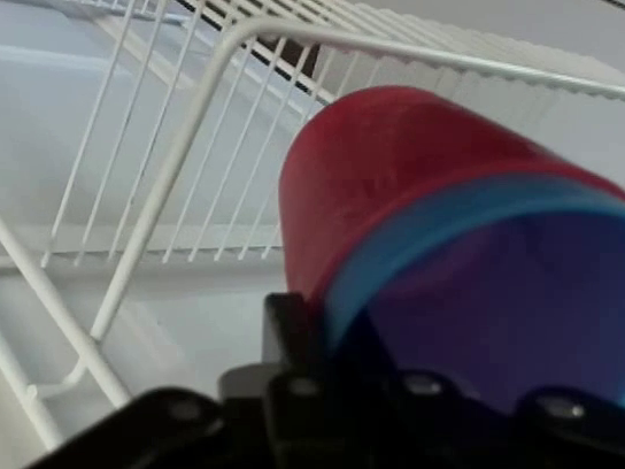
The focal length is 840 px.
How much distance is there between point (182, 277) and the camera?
348mm

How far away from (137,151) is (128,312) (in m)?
0.139

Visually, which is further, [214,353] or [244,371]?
[214,353]

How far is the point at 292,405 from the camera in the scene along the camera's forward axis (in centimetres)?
12.3

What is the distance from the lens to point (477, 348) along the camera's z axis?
209mm

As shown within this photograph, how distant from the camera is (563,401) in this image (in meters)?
0.128

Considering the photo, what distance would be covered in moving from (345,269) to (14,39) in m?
0.408

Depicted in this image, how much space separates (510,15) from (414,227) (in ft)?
3.430

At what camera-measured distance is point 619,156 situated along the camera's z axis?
3.473 feet

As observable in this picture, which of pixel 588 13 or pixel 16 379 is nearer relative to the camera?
pixel 16 379

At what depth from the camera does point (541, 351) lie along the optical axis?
201 millimetres

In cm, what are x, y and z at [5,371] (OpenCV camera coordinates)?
(-9.2, 4.1, 24.1)

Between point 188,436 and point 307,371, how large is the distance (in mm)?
27

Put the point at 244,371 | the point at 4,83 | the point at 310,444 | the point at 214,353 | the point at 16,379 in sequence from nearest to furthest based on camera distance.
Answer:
the point at 310,444 < the point at 244,371 < the point at 16,379 < the point at 214,353 < the point at 4,83

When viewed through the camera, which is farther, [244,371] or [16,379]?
[16,379]

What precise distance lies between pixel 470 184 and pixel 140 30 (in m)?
0.495

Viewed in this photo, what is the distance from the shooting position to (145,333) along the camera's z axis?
30.4 cm

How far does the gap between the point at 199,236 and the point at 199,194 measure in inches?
1.72

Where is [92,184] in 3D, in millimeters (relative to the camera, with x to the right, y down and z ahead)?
(-100, -23, 375)

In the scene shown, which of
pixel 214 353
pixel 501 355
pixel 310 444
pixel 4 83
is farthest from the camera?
pixel 4 83

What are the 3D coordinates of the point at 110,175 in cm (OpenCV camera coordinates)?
(-9.6, -2.8, 39.2)

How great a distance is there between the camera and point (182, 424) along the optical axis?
11.4 cm

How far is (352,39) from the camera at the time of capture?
216 millimetres
